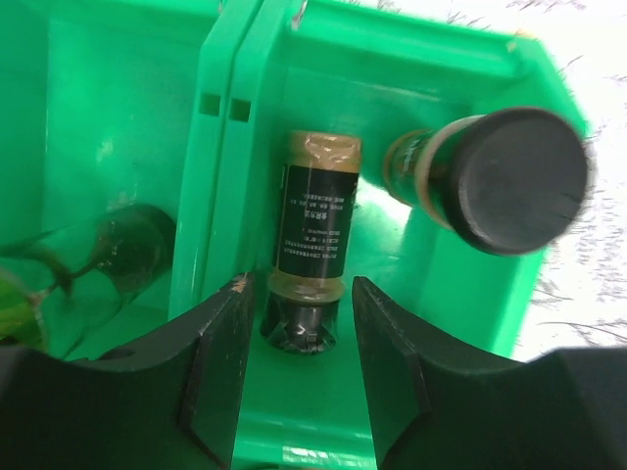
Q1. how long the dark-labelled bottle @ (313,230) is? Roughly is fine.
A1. Approximately 102 millimeters

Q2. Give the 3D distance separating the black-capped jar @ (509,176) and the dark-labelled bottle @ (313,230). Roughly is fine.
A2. Approximately 89 millimeters

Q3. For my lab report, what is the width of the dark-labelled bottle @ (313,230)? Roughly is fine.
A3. Approximately 33 millimeters

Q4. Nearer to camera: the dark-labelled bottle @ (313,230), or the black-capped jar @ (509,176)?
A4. The black-capped jar

